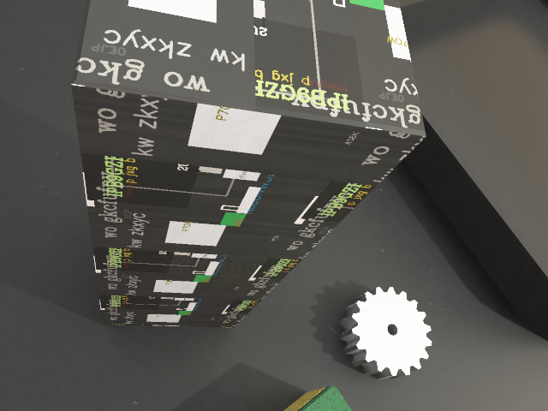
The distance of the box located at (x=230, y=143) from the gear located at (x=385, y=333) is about 8.3 inches.
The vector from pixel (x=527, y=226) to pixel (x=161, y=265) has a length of 12.0 inches.
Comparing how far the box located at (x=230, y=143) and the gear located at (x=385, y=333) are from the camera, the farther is the gear.
